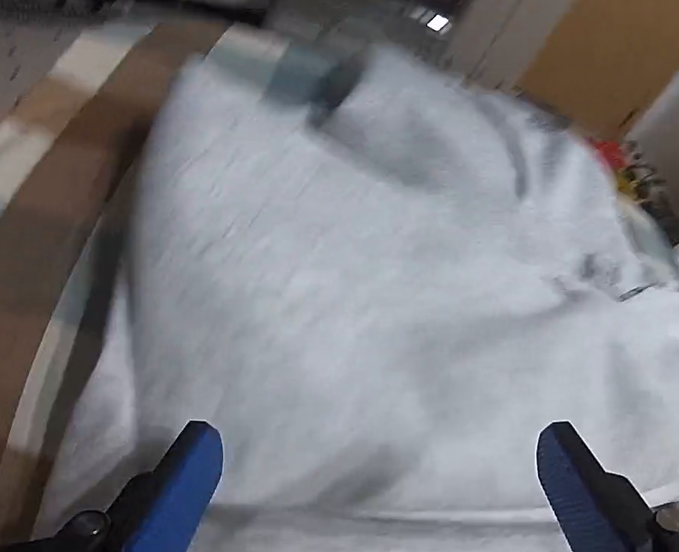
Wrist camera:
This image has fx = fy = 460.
Compare point (157,38) with the checked cloth @ (4,215): which one is closer to the camera?
(A) the checked cloth @ (4,215) (B) point (157,38)
A
Compare point (599,122) with point (457,402): which one is closer to the camera?
(A) point (599,122) (B) point (457,402)
B
Compare point (224,399) with the pale grey sweatshirt @ (379,283): which one is closer to the camera?
(A) point (224,399) (B) the pale grey sweatshirt @ (379,283)
A
Compare point (615,514) with point (351,435): which one is closer to the camera?
(A) point (615,514) (B) point (351,435)
A
Checking: how far is point (353,508) from my camera right now?
(A) 25.4 centimeters (B) 41.6 centimeters (C) 15.5 centimeters (D) 9.4 centimeters
C
What distance is there between the checked cloth @ (4,215) and the pale grey sweatshirt @ (379,283)?
(A) 11.3 centimeters (B) 21.6 centimeters (C) 41.4 centimeters (D) 5.9 centimeters
B
How far do you reckon point (351,435) is from point (157,38)?
(A) 78.9 centimeters (B) 37.8 centimeters (C) 164.6 centimeters (D) 343.6 centimeters
B
How much distance lies between point (457,402) and point (615,514), point to point?
(A) 23.7 centimeters (B) 12.0 centimeters
B
